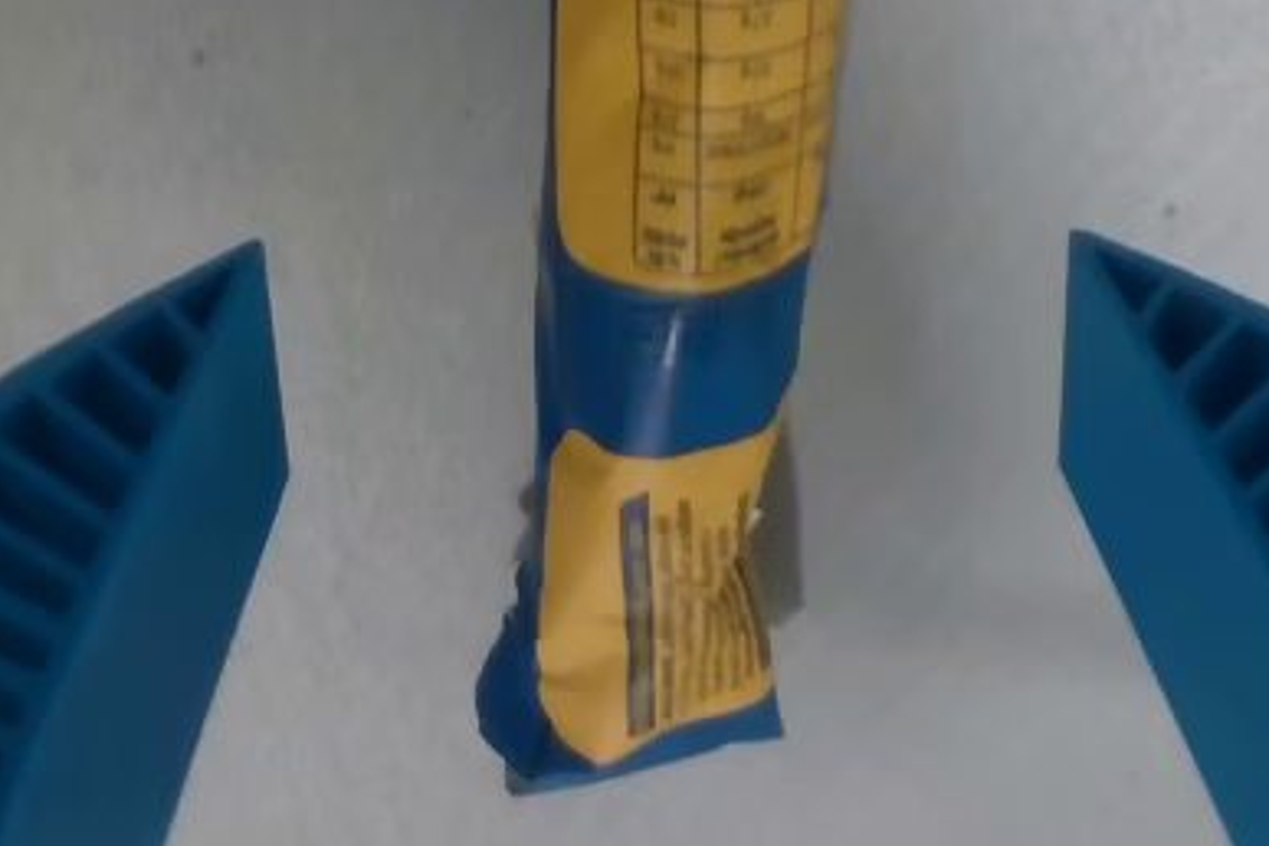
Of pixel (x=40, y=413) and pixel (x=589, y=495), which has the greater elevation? Pixel (x=40, y=413)
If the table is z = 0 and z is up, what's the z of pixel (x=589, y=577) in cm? 3.1 cm
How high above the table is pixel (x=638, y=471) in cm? 3.4 cm
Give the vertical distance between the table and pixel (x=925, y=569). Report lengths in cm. 0.0 cm
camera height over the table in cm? 23.4 cm
